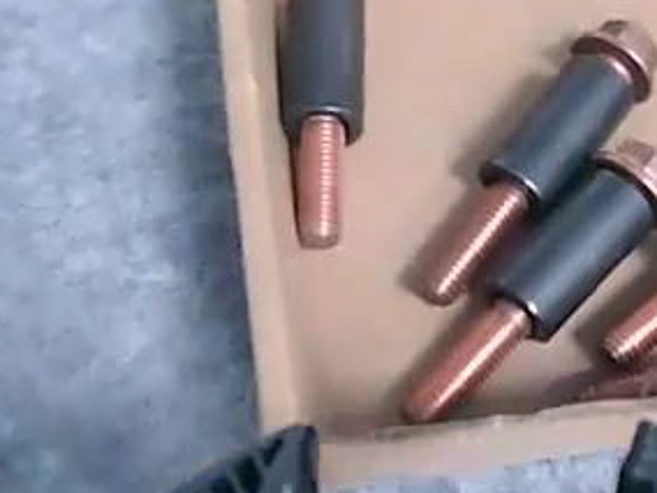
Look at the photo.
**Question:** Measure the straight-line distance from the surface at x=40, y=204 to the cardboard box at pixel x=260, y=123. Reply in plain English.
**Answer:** Close to 6.8 cm.

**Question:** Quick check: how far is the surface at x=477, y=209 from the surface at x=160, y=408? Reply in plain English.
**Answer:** Roughly 7.6 cm in a straight line.

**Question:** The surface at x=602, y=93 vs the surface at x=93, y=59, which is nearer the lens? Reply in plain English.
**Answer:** The surface at x=602, y=93 is closest.

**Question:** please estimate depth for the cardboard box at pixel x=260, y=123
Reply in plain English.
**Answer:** It's 19.3 cm away.

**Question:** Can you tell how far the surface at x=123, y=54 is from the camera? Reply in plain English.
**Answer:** 25.1 cm from the camera.

